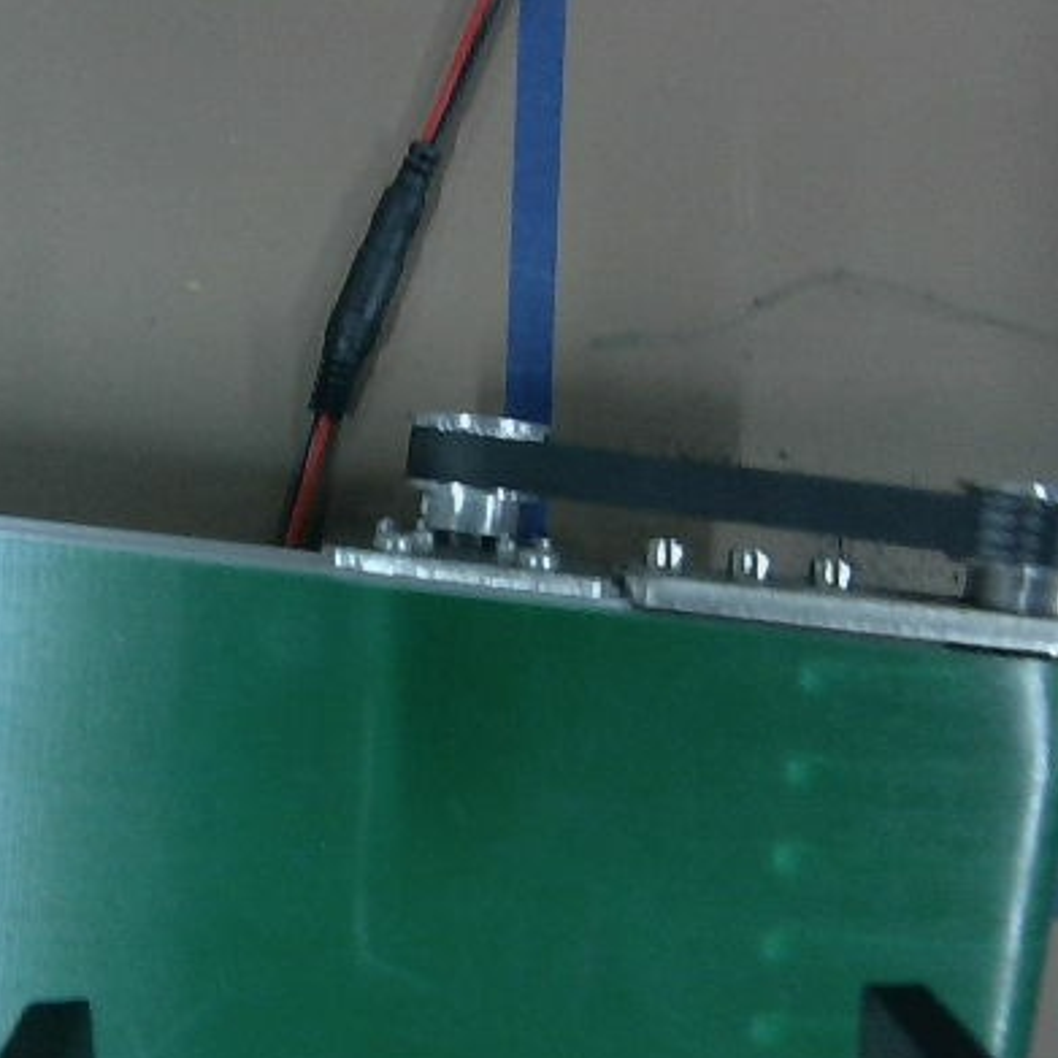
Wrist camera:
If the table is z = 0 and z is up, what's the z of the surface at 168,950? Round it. 7 centimeters.
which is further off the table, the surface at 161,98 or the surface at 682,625 The surface at 682,625.
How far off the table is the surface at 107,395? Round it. 0 centimeters.
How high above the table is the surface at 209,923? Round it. 7 centimeters.
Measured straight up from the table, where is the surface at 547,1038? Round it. 7 centimeters.
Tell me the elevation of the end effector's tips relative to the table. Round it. 12 centimeters.
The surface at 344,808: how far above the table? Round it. 7 centimeters.
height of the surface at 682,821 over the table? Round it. 7 centimeters.
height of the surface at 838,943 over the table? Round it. 7 centimeters.
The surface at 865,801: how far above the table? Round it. 7 centimeters.
